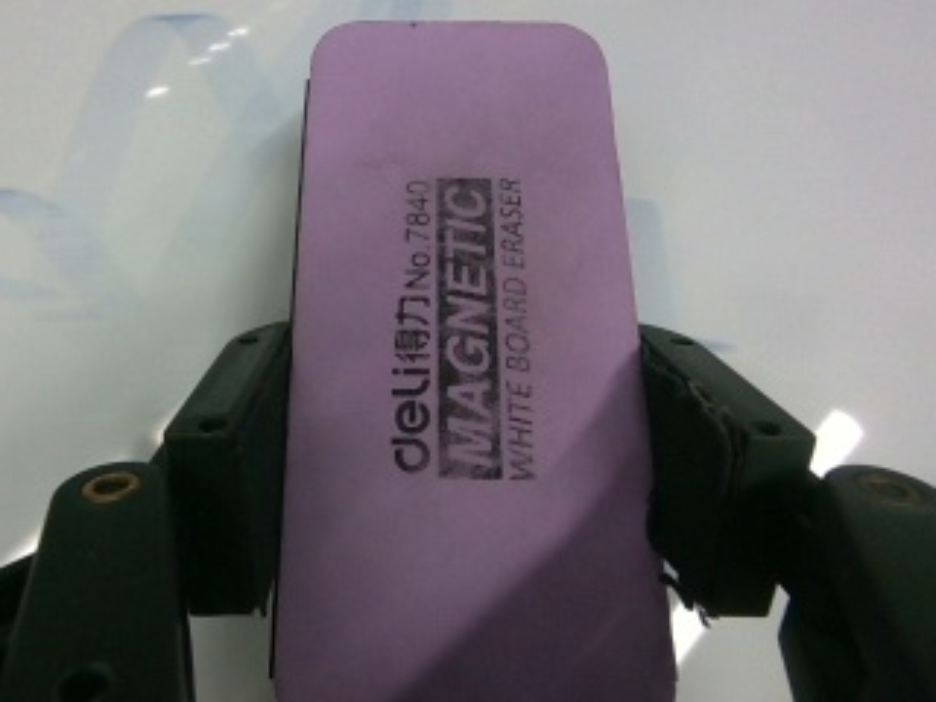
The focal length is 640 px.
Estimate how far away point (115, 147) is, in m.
0.138
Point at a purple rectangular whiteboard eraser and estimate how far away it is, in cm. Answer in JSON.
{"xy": [469, 589], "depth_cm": 7.7}
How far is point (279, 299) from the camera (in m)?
0.127
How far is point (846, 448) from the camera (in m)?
0.110
